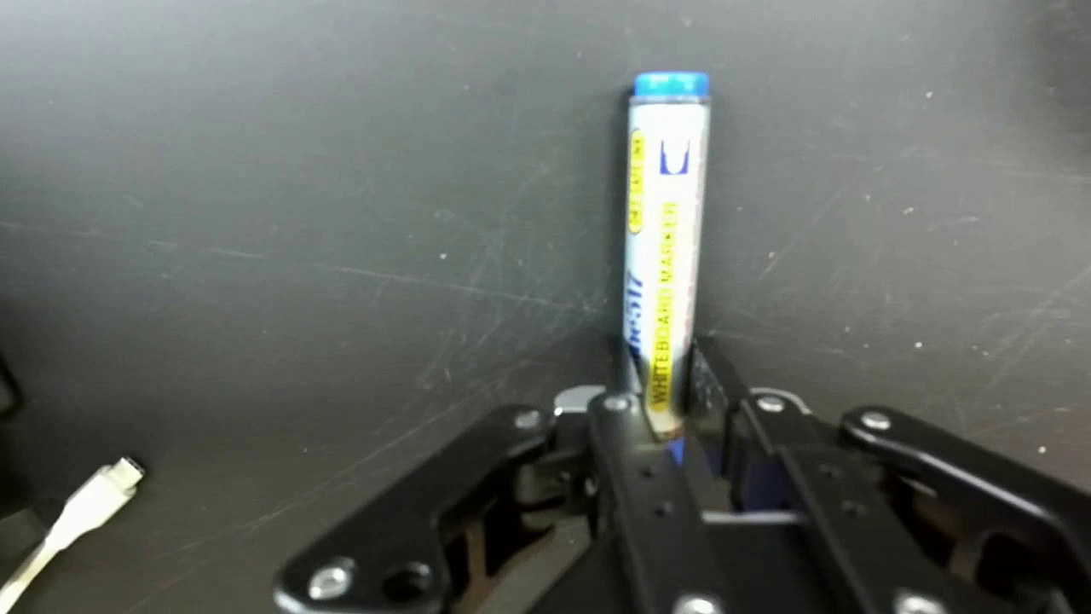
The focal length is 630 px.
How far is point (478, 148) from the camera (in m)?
0.162
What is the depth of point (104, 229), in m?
0.166
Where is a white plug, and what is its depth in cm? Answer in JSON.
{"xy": [92, 504], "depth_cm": 18.1}
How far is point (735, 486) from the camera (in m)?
0.137
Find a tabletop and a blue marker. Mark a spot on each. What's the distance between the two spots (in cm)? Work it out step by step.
Tabletop: pixel (342, 170), depth ≈ 16.3 cm
Blue marker: pixel (666, 239), depth ≈ 15.1 cm
Difference across the image ≈ 8.4 cm
Depth difference = 16.3 − 15.1 = 1.2 cm
Distance = √(difference across the image² + depth difference²) = √(8.4² + 1.2²) = 8.5 cm
